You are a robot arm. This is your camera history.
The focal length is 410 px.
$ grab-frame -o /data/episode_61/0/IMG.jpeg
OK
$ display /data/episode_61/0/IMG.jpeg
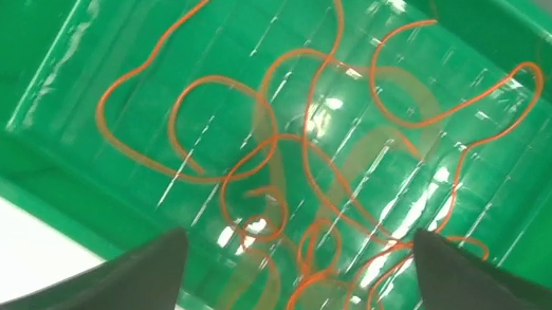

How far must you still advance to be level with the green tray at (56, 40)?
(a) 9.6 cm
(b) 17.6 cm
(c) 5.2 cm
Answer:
(b)
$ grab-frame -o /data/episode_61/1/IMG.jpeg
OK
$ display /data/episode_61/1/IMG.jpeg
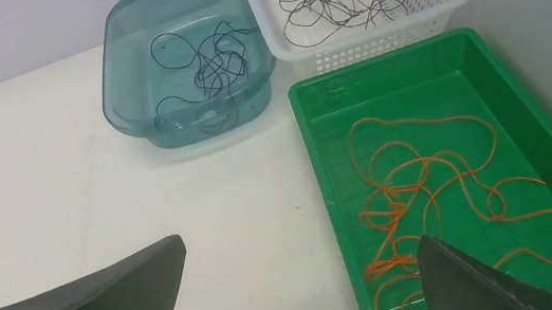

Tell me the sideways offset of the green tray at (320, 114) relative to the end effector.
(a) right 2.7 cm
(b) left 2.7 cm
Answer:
(a)
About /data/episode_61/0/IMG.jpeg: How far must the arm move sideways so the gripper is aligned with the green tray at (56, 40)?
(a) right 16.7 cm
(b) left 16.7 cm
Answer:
(b)
